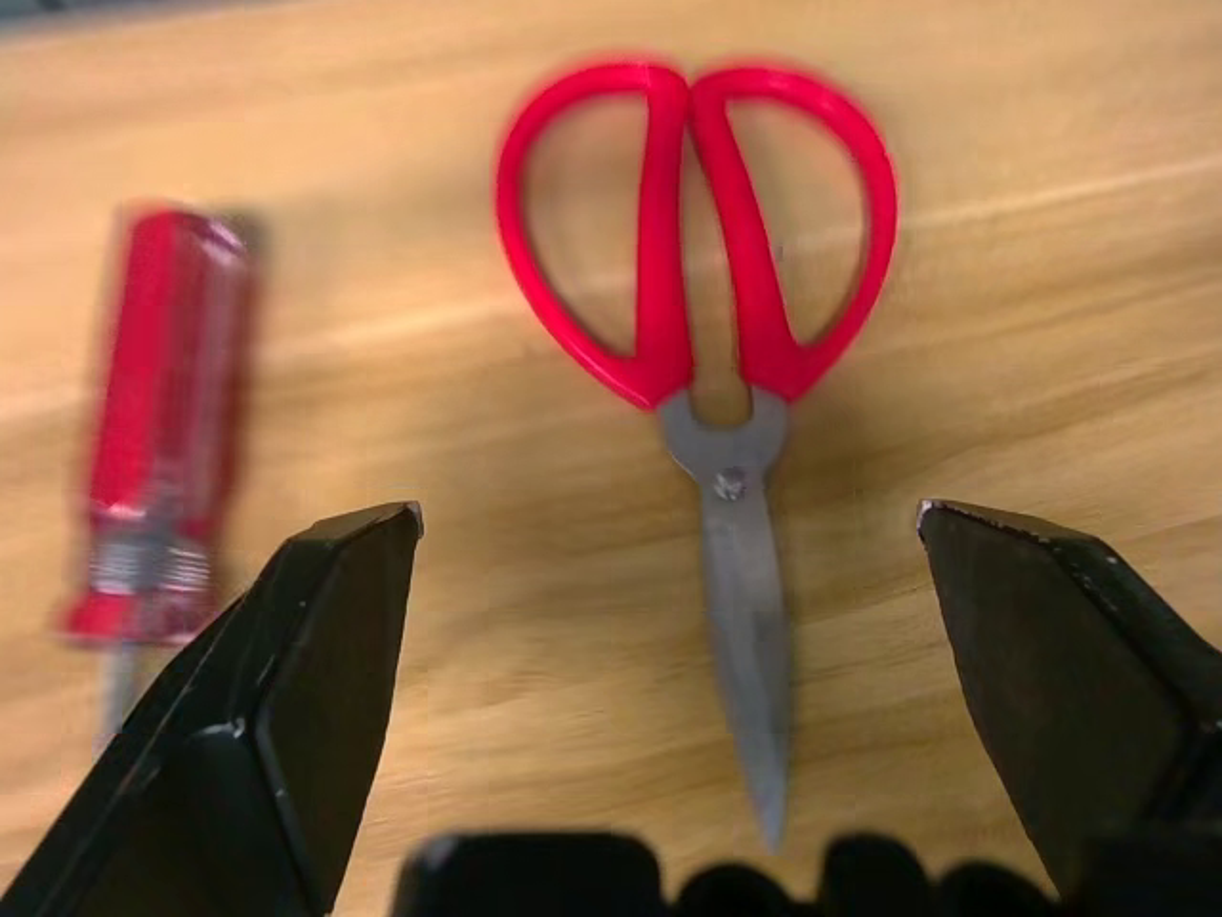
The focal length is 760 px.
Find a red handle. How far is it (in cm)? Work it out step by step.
Position in the image: (646, 377)
Opposite edges: (501, 236), (679, 234)
Apparent span = sqrt((679 - 501)^2 + (236 - 234)^2) = 178 px
Physical span ≈ 4.0 cm
Distance from the camera = focal length * physical span / apparent span = 760 * 4.0 / 178 = 17.1 cm
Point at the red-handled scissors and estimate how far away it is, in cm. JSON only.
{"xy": [728, 463], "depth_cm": 15.5}
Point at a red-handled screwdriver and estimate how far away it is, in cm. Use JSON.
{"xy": [167, 428], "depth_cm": 14.9}
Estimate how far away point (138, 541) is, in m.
0.144
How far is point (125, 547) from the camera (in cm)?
14.3
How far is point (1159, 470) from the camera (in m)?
0.157
